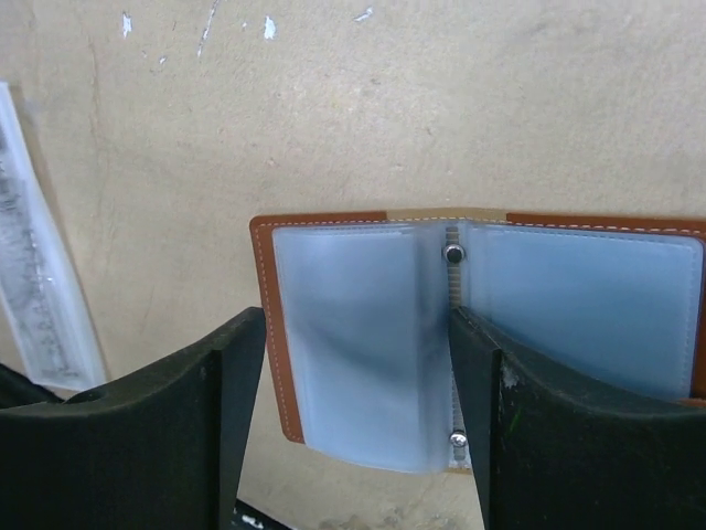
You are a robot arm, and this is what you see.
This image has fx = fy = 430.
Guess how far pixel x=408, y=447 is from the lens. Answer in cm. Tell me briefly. 16.0 centimeters.
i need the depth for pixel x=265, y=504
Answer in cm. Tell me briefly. Maybe 22.8 centimeters.
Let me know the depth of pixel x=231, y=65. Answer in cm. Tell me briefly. Around 16.3 centimeters.
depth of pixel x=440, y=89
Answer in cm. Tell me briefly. It's about 13.5 centimeters away.
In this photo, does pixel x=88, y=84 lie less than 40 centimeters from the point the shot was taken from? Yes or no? Yes.
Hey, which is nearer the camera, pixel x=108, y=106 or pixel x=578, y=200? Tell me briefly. Closer: pixel x=578, y=200
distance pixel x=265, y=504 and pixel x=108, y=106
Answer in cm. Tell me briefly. Around 21.1 centimeters, point to point.
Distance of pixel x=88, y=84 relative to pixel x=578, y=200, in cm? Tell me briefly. That's roughly 21.1 centimeters.
